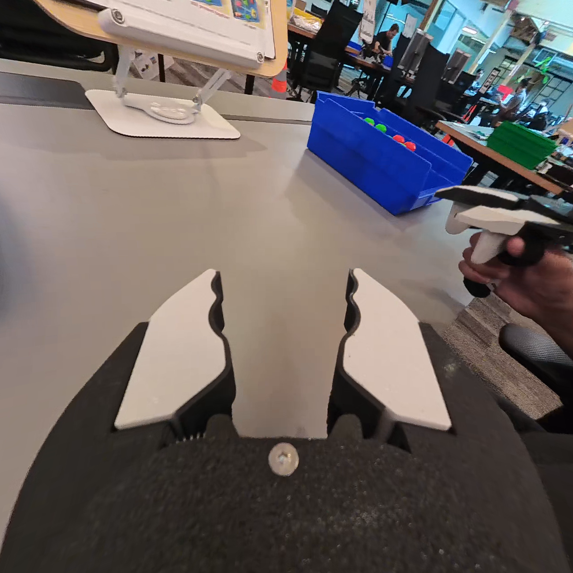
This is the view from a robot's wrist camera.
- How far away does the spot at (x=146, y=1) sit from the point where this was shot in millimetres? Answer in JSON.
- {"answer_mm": 290}
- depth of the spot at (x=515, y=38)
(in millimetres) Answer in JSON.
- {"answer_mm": 4972}
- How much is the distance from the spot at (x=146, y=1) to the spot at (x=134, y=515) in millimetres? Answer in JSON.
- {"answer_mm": 468}
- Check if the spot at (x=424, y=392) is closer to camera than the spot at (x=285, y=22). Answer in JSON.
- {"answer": true}
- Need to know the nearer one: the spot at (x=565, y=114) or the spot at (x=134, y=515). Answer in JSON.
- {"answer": "spot at (x=134, y=515)"}
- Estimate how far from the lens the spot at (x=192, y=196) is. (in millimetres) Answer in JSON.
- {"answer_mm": 327}
